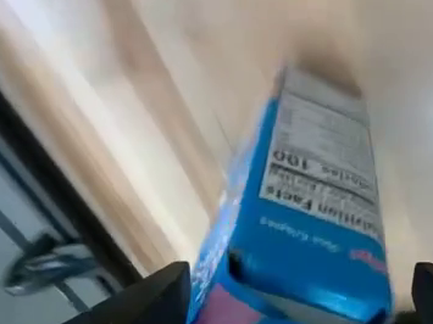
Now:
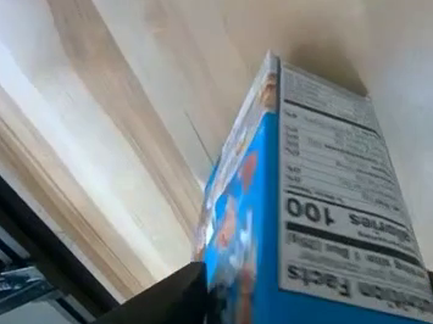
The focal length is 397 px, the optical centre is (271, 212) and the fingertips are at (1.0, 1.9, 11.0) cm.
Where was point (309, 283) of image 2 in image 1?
[280, 197]
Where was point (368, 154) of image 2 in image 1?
[350, 134]
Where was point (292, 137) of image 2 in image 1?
[287, 114]
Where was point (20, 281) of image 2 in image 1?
[68, 259]
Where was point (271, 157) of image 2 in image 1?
[268, 124]
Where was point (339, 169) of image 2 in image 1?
[321, 139]
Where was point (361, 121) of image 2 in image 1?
[354, 114]
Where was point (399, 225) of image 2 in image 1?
[362, 179]
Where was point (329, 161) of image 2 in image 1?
[315, 133]
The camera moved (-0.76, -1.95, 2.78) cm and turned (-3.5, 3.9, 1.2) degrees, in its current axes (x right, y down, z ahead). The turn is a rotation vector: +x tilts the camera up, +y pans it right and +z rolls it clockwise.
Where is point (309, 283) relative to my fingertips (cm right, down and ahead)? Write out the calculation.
Match in image 1: (280, 197)
Lens distortion: small
Corrected for the turn = (280, 197) rotated by (3.5, -3.9, -1.2) degrees = (252, 173)
Parallax in y = 173 − 283 = -110 px
Pixels from centre = 173 − 212 = -39 px
Depth = (focal length × move down − pixels from centre × move ahead) / parallax = (397 × (-1.95) − (-39) × 2.78) / (-110) = (-774.15 − (-108.42)) / (-110) = -665.73 / (-110) = 6.1 cm
Right of the camera = (x − centre x) × depth / focal length = (309 − 271) × 6.1 / 397 = 0.6 cm
Down from the camera = (y − centre y) × depth / focal length = (283 − 212) × 6.1 / 397 = 1.1 cm
From the fingertips = (right, down, depth) − fingertips = (0.6, 1.1, 6.1) − (1.0, 1.9, 11.0) = (-0.4, -0.8, -4.9) cm
Is that point where the fingertips would close? no
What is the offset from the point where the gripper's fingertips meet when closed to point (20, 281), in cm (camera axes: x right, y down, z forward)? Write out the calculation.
Match in image 1: (68, 259)
Lens distortion: small
Corrected for the turn = (68, 259) rotated by (3.5, -3.9, -1.2) degrees = (35, 241)
Parallax in y = 241 − 281 = -40 px
Pixels from centre = 241 − 212 = 29 px
Depth = (focal length × move down − pixels from centre × move ahead) / parallax = (397 × (-1.95) − 29 × 2.78) / (-40) = (-774.15 − 80.62) / (-40) = -854.77 / (-40) = 21.4 cm
Right of the camera ≈ -13.7 cm
Down from the camera ≈ 3.8 cm
From the fingertips = (right, down, depth) − fingertips = (-13.7, 3.8, 21.4) − (1.0, 1.9, 11.0) = (-14.7, 1.9, 10.4) cm
Is that point where the fingertips would close? no
